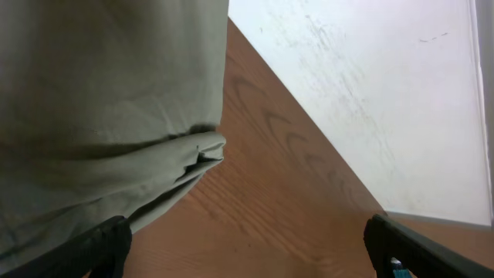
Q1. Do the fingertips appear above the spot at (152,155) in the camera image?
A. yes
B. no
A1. B

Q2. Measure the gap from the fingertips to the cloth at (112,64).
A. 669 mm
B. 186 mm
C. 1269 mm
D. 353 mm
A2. B

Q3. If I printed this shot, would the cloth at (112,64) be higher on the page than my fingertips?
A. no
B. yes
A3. B

